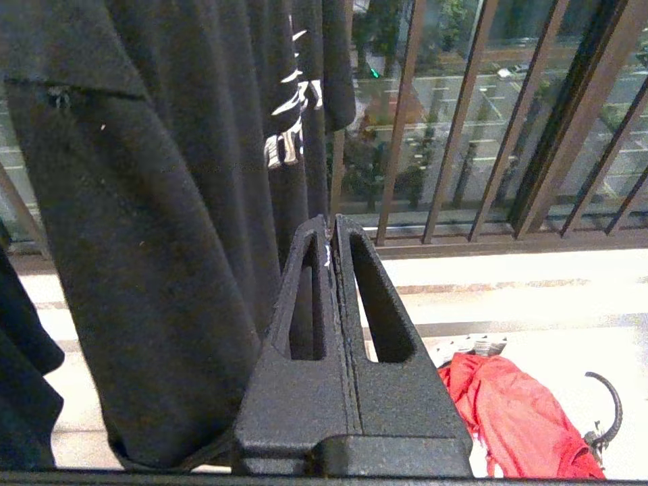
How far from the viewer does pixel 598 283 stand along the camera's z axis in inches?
52.34

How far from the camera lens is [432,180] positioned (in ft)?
3.812

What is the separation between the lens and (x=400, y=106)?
0.999 m

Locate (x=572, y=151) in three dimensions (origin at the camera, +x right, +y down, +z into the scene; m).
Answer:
(0.588, -0.217, 1.082)

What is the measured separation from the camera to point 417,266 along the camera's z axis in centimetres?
127.6

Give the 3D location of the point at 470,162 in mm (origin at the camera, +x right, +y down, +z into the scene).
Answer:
(366, -203, 1131)

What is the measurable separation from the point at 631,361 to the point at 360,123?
1129 millimetres

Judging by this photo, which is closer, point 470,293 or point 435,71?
point 435,71

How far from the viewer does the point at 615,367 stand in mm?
1380

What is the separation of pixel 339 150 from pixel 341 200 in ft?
0.528

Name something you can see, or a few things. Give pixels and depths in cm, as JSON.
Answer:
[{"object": "garment", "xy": [512, 418], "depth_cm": 85.6}]

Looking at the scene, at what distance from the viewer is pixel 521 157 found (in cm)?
113.9

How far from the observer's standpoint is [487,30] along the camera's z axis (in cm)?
89.1

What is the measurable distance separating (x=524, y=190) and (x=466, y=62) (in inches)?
16.71

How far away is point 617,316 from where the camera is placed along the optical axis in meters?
1.439

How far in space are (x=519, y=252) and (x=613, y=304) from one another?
436 mm
